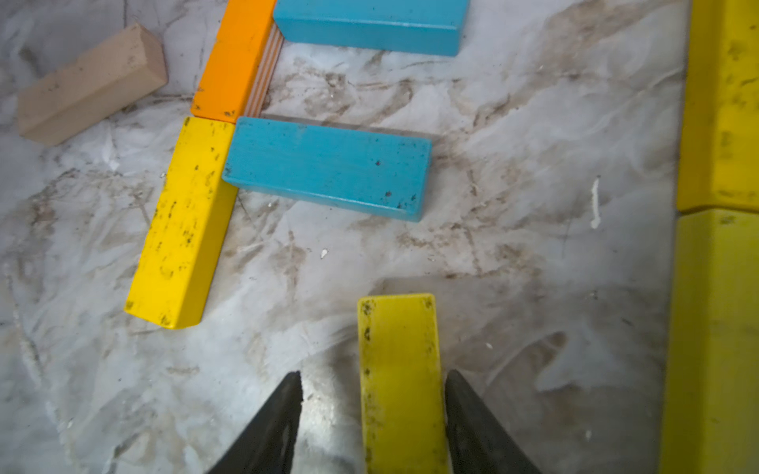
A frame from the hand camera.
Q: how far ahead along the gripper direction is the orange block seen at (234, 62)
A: 87 mm.
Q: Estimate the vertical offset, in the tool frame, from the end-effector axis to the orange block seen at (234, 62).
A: 100 mm up.
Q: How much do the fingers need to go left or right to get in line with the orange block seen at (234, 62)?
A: 69 mm to the left.
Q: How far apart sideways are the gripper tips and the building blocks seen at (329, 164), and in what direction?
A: 20 mm to the left.
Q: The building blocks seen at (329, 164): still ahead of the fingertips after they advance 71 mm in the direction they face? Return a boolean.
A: False
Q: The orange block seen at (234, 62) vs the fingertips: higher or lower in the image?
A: Higher.
